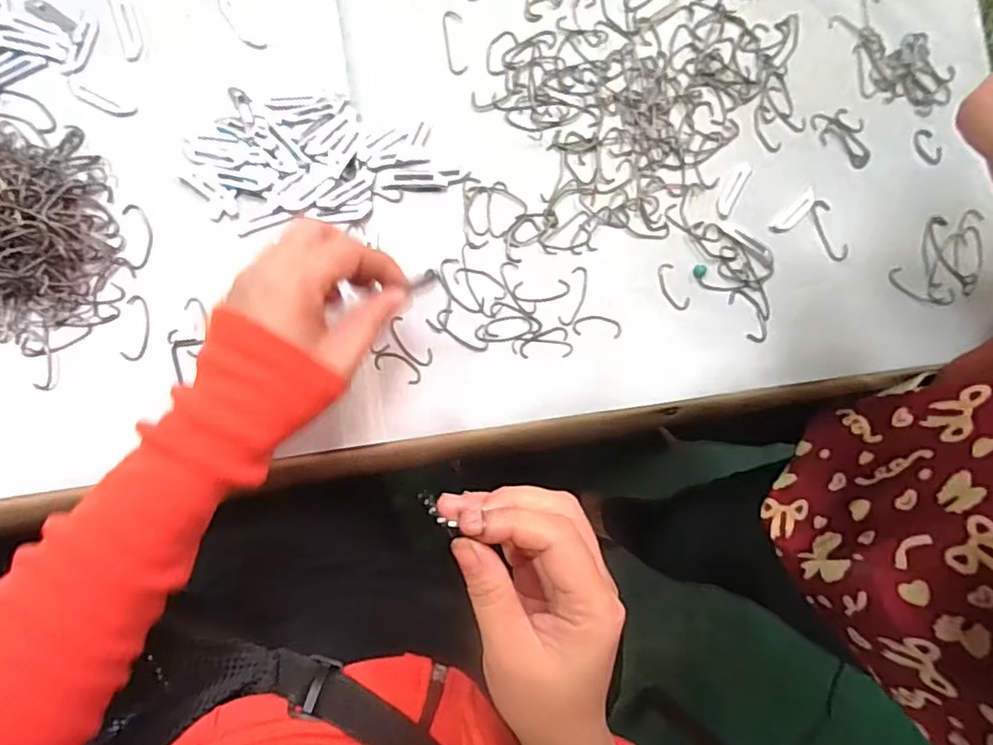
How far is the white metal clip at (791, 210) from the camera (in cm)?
41.2
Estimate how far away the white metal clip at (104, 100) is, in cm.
36.3
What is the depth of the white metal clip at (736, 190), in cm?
40.7
